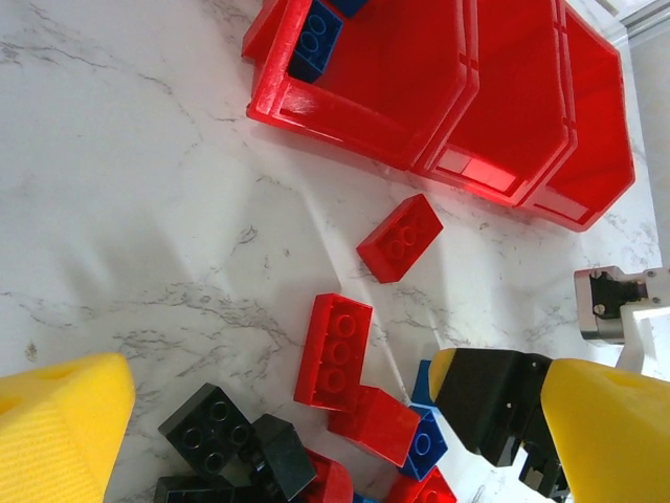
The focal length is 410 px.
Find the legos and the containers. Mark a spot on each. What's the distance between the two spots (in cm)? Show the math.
Legos: pixel (335, 351), depth ≈ 24.1 cm
Containers: pixel (419, 93), depth ≈ 27.5 cm
Offset across the image ≈ 17.4 cm
Depth offset = 27.5 - 24.1 = 3.4 cm
Total distance = √(offset across the image² + depth offset²) = √(17.4² + 3.4²) = 17.7 cm
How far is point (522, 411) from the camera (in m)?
0.214
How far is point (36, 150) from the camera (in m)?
0.189
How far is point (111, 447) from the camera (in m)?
0.087
